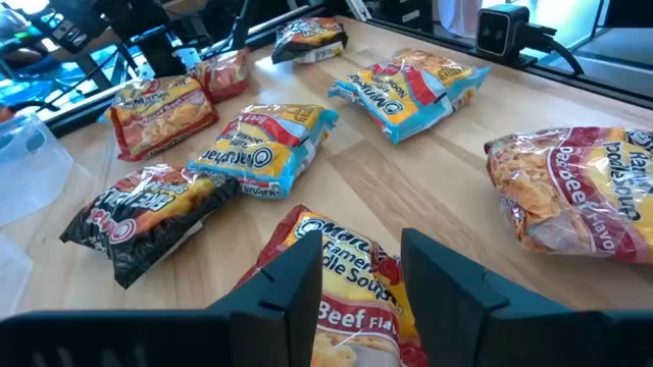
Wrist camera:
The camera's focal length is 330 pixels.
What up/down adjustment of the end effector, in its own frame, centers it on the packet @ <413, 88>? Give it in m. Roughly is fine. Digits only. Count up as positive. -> 0.04
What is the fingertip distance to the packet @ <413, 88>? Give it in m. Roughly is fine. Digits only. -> 0.26
